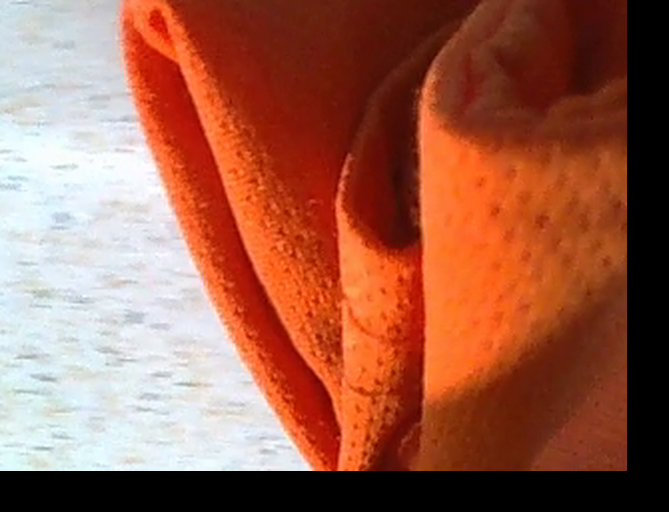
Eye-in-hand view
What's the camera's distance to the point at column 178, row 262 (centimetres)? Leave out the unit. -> 21.2
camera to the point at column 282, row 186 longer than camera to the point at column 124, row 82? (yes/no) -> No
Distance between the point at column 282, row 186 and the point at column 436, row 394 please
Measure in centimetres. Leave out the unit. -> 3.2
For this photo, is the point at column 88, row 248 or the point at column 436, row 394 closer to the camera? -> point at column 436, row 394
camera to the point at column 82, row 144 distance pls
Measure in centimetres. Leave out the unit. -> 19.3
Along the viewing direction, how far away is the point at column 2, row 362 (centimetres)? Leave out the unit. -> 22.0
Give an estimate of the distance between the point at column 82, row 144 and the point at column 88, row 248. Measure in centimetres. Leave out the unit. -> 2.8
